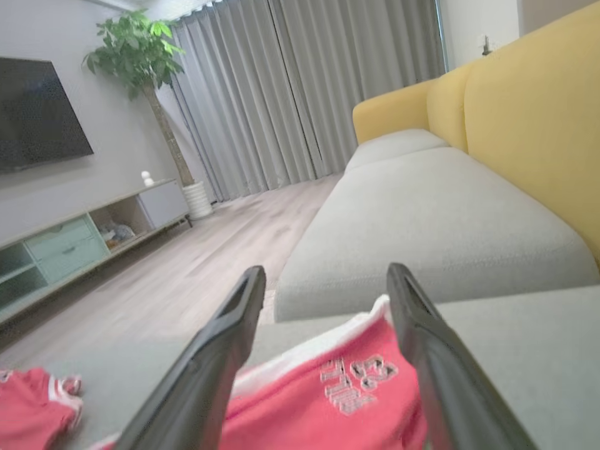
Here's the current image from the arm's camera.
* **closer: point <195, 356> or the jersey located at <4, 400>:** Point <195, 356>
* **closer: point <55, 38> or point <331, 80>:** Point <55, 38>
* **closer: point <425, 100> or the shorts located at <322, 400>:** The shorts located at <322, 400>
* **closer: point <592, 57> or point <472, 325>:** Point <472, 325>
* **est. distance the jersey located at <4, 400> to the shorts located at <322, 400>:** 0.387 m
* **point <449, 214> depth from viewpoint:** 0.606 m
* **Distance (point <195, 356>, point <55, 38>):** 3.515 m
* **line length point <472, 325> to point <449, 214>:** 0.366 m
